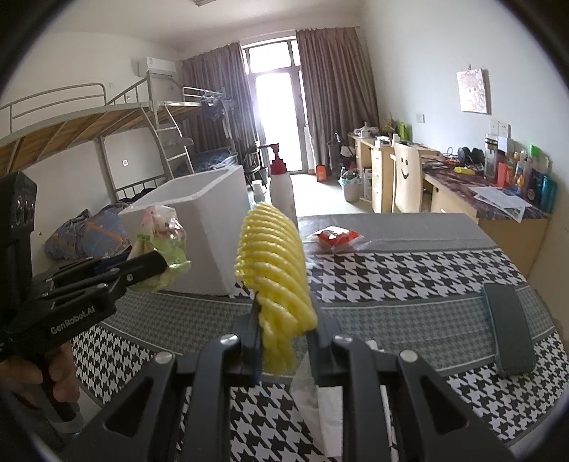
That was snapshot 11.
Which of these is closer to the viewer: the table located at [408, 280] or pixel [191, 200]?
Pixel [191, 200], I think.

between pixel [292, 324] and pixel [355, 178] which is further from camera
Pixel [355, 178] lies farther out.

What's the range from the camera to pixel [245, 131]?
About 3.39 m from the camera.

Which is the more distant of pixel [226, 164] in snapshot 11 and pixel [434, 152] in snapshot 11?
Pixel [226, 164] in snapshot 11, by depth.

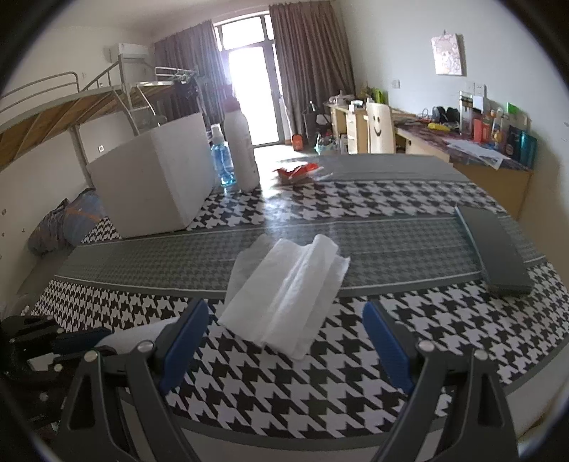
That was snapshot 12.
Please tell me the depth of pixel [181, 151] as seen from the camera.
It's roughly 0.29 m from the lens.

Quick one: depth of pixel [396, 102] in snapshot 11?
Somewhere near 2.05 m.

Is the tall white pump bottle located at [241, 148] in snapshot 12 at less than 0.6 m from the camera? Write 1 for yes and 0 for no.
1

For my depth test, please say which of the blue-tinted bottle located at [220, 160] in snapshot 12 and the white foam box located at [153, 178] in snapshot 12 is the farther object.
The blue-tinted bottle is the farther one.

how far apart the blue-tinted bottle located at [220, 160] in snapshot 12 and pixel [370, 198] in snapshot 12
They're about 0.29 m apart.

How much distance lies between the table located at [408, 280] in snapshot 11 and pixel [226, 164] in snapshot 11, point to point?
3.43 m or so.

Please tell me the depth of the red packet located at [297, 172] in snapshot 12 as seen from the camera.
It's 0.37 m away.

